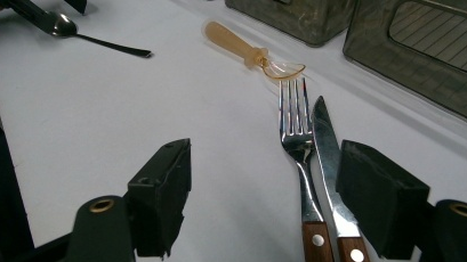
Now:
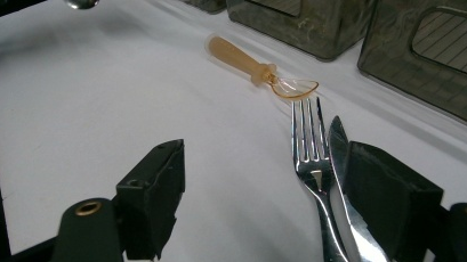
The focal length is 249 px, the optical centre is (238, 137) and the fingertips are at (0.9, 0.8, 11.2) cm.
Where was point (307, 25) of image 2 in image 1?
[298, 13]
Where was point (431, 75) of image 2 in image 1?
[407, 61]
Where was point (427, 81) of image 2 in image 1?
[404, 66]
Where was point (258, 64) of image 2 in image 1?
[251, 48]
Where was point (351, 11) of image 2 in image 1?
[338, 1]
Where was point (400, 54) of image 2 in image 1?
[381, 41]
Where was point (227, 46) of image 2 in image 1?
[223, 30]
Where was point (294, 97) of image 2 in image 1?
[282, 78]
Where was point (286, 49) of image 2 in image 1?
[278, 35]
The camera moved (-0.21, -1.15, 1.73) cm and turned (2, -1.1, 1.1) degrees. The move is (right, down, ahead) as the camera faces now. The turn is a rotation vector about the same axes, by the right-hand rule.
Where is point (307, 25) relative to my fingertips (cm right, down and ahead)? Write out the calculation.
Same point in image 1: (298, 13)
Lens distortion: small
Corrected for the turn = (298, 13) rotated by (-2, 1.1, -1.1) degrees = (300, 22)
Disparity in x = 300 − 307 = -7 px, too small to triangulate
Estimated depth ≈ 21.1 cm
Right of the camera = (x − centre x) × depth ÷ focal length = (307 − 238) × 21.1 ÷ 249 = 5.8 cm
Down from the camera = (y − centre y) × depth ÷ focal length = (25 − 137) × 21.1 ÷ 249 = -9.5 cm
Offset = (right, down, depth) − fingertips = (5.8, -9.5, 21.1) − (0.9, 0.8, 11.2) = (4.9, -10.3, 9.9) cm
Would closing now pinch that exact spot? no
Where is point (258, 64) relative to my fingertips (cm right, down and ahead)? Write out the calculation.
Same point in image 1: (251, 48)
Lens distortion: small
Corrected for the turn = (251, 48) rotated by (-2, 1.1, -1.1) degrees = (254, 57)
Disparity in y = 57 − 64 = -7 px, too small to triangulate
Estimated depth ≈ 21.3 cm
Right of the camera = (x − centre x) × depth ÷ focal length = (258 − 238) × 21.3 ÷ 249 = 1.7 cm
Down from the camera = (y − centre y) × depth ÷ focal length = (64 − 137) × 21.3 ÷ 249 = -6.2 cm
Offset = (right, down, depth) − fingertips = (1.7, -6.2, 21.3) − (0.9, 0.8, 11.2) = (0.8, -7.0, 10.1) cm
Would closing now pinch that exact spot? no
